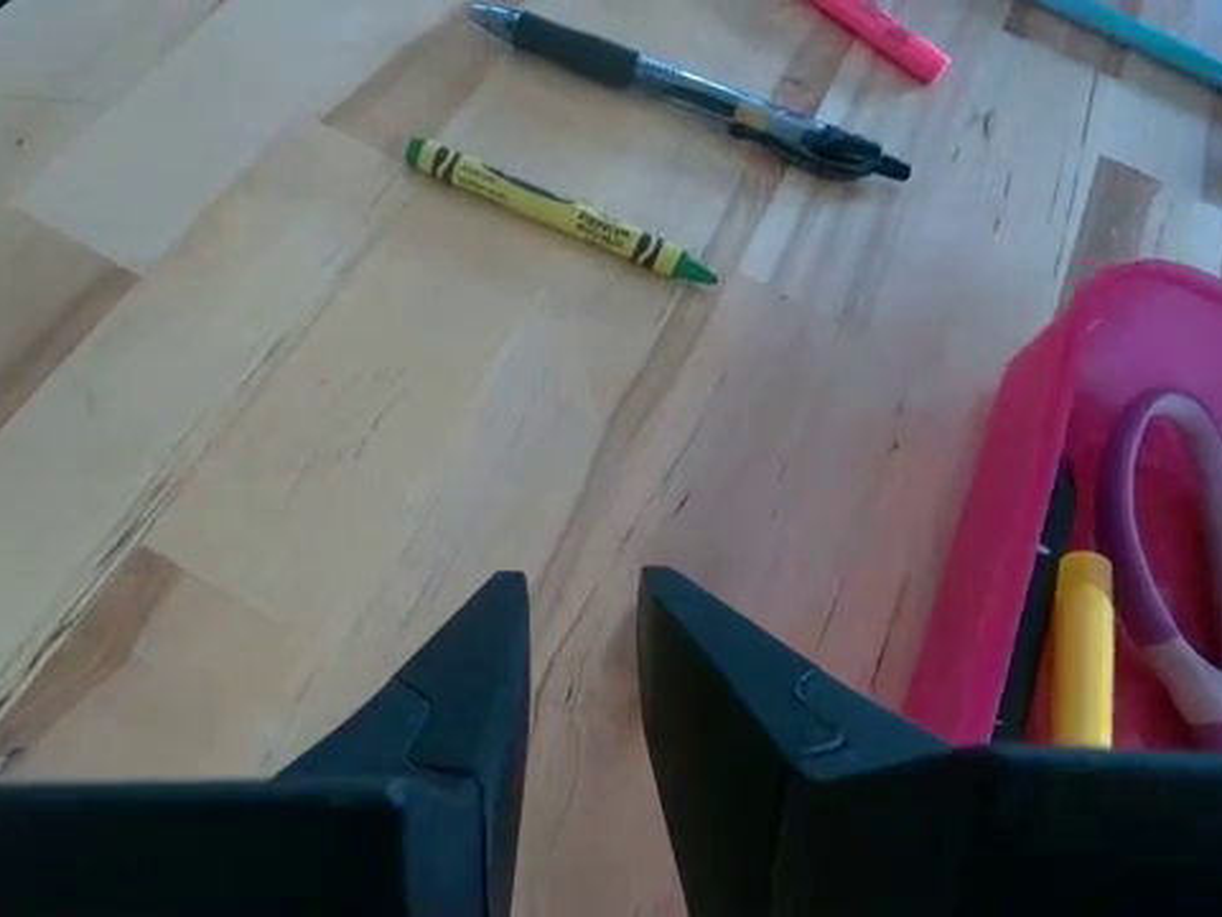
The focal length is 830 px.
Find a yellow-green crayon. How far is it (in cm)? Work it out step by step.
Pixel: (446, 164)
Edge pixels: (409, 148), (715, 279)
Size in the image = √((715 - 409)² + (279 - 148)²) = 333 px
Actual size ≈ 9.2 cm
Distance = focal length × actual size / size in the image = 830 × 9.2 / 333 = 22.9 cm
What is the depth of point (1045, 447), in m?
0.194
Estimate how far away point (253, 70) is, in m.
0.240
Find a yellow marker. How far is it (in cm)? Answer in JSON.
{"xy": [1080, 627], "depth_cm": 18.3}
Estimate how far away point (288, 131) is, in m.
0.233
